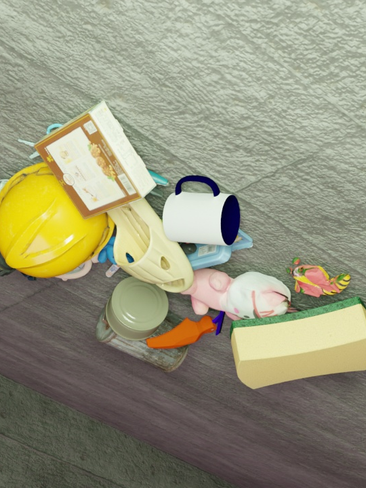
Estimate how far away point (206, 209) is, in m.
0.925
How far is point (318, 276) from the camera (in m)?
1.030
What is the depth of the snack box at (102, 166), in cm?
92.4
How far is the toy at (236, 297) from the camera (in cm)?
116.5
